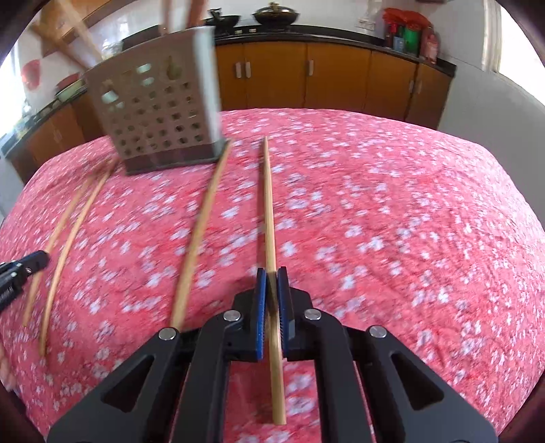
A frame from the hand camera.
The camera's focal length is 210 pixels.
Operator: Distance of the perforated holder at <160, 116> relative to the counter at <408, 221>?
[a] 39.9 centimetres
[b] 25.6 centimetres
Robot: b
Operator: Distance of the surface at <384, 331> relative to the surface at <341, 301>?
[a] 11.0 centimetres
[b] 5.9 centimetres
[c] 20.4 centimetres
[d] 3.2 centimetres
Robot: b
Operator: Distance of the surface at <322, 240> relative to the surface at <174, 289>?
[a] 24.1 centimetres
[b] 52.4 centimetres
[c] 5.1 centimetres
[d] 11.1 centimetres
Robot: d
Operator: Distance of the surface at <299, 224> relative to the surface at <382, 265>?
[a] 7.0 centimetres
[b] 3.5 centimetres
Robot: a
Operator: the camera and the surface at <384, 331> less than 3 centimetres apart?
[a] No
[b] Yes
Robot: a
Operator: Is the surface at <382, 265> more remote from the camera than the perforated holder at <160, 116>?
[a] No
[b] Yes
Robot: a
